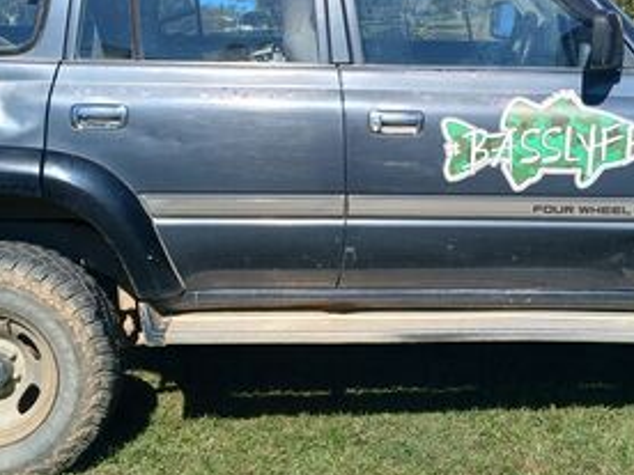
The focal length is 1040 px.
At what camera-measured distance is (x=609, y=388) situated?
4398mm

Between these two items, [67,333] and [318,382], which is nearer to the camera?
[67,333]

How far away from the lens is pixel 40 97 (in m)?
3.57

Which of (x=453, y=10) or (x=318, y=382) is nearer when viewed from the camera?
(x=453, y=10)

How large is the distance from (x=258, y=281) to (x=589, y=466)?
1330 millimetres

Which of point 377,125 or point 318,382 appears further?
point 318,382

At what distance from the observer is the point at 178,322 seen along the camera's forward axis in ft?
12.3

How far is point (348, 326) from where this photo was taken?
12.1 feet

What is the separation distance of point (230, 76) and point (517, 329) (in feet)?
4.36

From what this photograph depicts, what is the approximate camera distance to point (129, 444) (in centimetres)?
407

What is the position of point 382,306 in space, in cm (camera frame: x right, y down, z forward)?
(24, 24, 379)

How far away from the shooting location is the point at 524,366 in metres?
4.67

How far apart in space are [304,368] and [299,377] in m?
0.11

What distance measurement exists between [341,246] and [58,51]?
1.20 meters

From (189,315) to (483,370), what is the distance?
1475 millimetres

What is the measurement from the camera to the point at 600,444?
3.87m

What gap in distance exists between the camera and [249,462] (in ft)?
12.7

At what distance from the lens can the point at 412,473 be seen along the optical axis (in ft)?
12.2

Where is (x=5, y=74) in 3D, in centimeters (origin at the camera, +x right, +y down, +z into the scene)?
(-107, -56, 360)

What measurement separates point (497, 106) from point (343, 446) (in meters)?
1.38

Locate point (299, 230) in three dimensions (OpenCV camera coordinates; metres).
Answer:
(-0.06, -0.03, 3.66)
